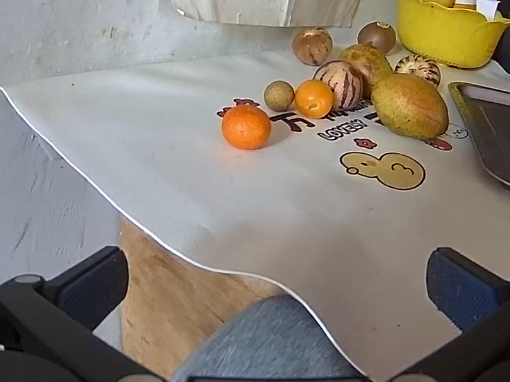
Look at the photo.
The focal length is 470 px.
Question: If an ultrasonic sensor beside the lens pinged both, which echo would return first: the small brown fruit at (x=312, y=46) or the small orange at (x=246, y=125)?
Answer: the small orange

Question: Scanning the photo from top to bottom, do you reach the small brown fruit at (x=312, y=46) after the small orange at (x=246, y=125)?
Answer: no

